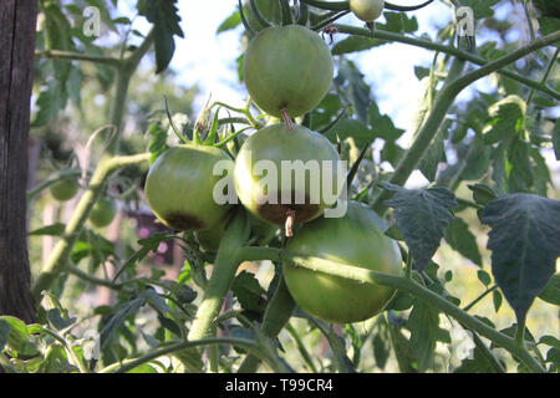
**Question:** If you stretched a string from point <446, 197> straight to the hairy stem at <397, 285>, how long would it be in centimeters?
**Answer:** Approx. 6.0 centimetres.

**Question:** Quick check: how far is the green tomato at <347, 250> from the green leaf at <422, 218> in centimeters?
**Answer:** Approx. 5.0 centimetres.

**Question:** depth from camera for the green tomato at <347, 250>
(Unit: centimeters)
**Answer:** Approx. 52.1 centimetres.

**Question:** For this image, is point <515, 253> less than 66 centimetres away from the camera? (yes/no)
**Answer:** Yes.

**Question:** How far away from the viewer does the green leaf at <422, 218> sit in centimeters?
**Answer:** Approx. 49.5 centimetres.

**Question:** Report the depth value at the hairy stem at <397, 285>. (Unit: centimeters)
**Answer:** Approx. 49.5 centimetres.

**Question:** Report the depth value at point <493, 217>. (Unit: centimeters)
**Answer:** Approx. 49.6 centimetres.

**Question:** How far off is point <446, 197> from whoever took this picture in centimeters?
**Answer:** Approx. 51.7 centimetres.

